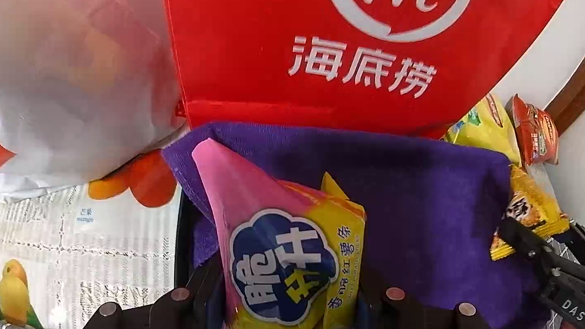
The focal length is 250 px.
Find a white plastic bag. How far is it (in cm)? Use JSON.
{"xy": [86, 106], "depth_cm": 10.7}
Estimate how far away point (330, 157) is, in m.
0.184
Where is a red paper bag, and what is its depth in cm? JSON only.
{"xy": [349, 12], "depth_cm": 10.1}
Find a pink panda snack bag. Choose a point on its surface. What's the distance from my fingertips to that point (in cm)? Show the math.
Where the fingertips would meet: at (285, 247), depth ≈ 13.1 cm
Pink panda snack bag: at (290, 241), depth ≈ 7.3 cm
Ahead = object depth - fingertip depth = 7.3 - 13.1 = -5.8 cm
Right of the fingertips ≈ 0.1 cm
Down from the fingertips ≈ -1.7 cm
Straight-line distance = √(ahead² + right² + down²) = √((-5.8)² + 0.1² + (-1.7)²) = 6.0 cm
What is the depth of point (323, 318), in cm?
7.5
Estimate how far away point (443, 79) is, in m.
0.136
